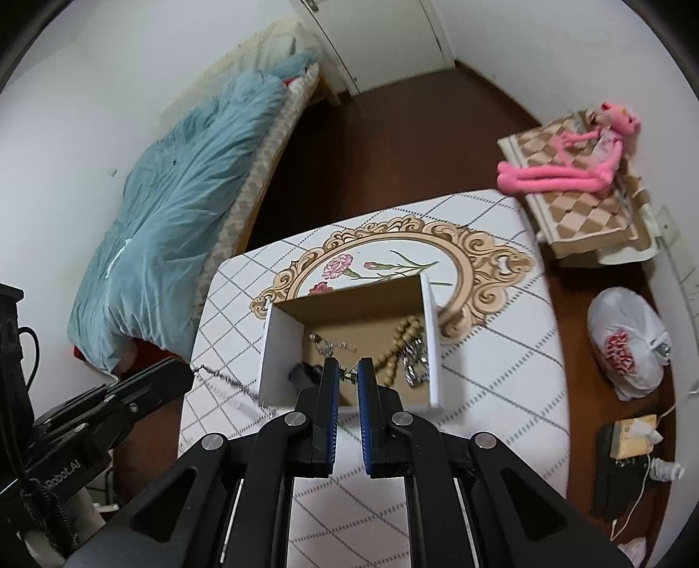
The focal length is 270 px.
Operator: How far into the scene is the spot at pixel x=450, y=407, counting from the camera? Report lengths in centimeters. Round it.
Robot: 24
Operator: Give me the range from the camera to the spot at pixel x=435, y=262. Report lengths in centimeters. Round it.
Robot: 32
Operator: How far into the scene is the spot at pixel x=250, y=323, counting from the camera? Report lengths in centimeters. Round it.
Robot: 41
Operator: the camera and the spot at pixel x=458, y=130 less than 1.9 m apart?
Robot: yes
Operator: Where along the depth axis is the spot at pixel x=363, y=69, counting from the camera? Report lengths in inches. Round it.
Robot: 62
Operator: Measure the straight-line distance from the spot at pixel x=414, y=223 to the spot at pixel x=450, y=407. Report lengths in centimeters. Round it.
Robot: 24
